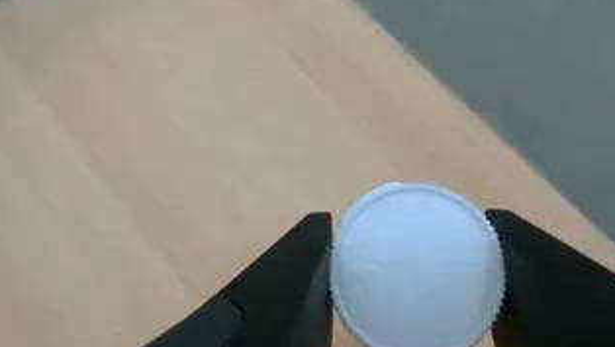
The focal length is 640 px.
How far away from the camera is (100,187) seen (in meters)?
0.182

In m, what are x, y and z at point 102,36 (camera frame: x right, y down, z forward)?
(-0.064, -0.043, 0.199)

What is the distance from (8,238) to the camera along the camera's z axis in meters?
0.179

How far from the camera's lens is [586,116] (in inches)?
49.65

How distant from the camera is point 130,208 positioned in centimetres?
17.9

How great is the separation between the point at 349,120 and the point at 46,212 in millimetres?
88

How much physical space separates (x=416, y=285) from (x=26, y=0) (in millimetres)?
171

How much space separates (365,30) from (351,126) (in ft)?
0.107

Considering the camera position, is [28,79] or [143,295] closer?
[143,295]

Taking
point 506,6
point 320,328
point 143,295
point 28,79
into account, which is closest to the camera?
point 320,328

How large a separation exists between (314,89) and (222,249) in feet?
0.176

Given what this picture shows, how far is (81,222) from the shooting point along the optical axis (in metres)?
0.179

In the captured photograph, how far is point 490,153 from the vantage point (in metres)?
0.177

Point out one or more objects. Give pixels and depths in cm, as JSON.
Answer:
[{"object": "white-capped bottle", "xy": [414, 269], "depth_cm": 9.3}]

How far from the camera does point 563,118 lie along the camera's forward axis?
126.3 cm

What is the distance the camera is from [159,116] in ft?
0.617

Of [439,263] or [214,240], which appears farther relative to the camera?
[214,240]

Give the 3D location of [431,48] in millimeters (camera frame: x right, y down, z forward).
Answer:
(270, -271, 1341)
